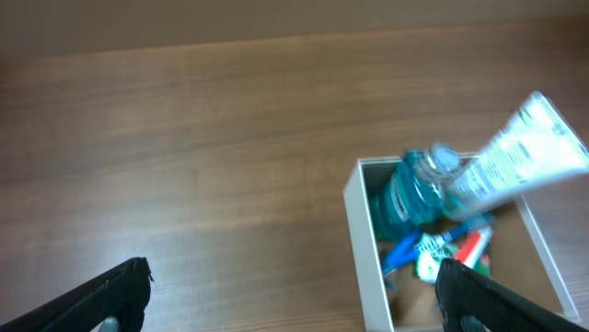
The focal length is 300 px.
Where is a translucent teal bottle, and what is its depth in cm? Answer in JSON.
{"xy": [406, 204], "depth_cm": 33.2}
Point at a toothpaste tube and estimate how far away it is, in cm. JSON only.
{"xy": [535, 155], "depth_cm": 27.4}
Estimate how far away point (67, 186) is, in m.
0.44
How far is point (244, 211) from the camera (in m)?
0.43
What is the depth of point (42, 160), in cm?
45.9
